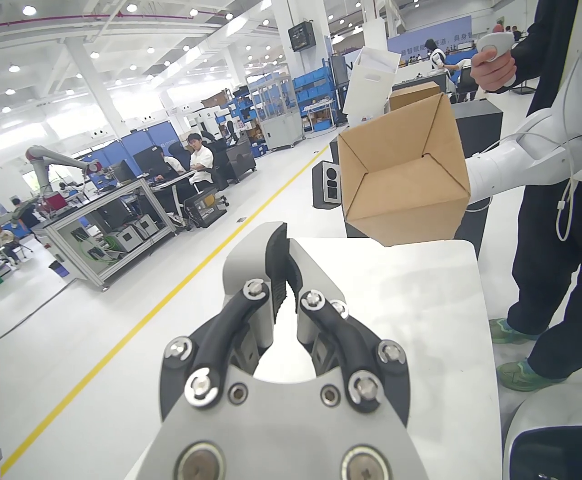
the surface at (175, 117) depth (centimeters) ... 603.7
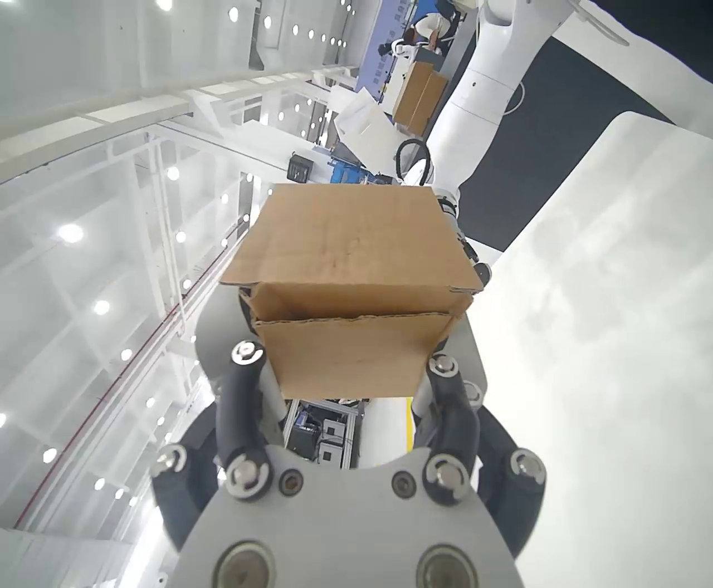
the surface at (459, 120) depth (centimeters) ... 39.4
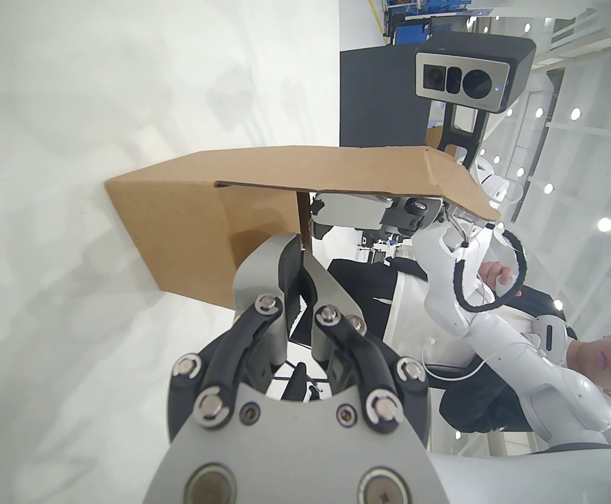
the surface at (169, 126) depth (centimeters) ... 15.0
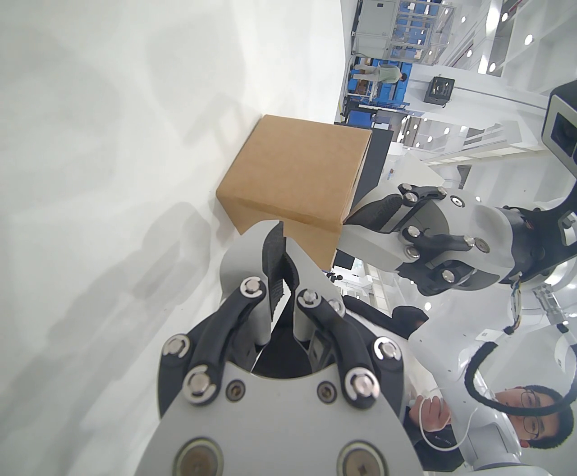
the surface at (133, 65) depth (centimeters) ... 6.7
